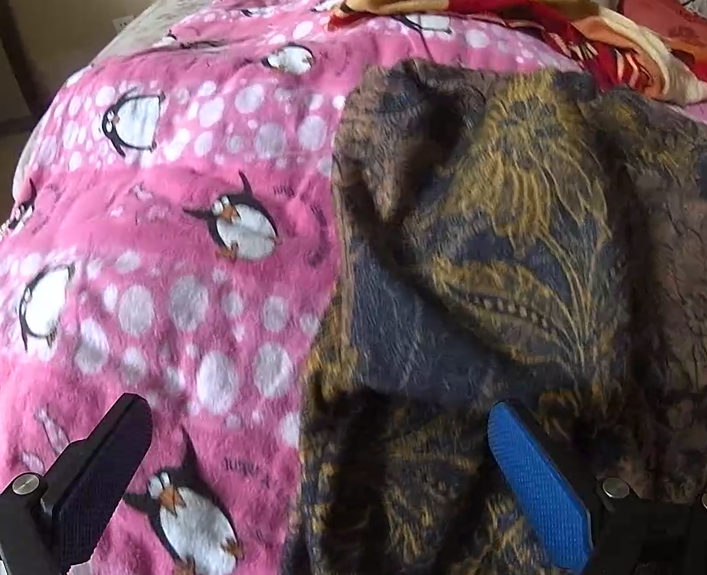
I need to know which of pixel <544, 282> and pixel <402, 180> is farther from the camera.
pixel <402, 180>
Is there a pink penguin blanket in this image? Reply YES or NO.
YES
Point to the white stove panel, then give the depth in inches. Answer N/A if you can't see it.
N/A
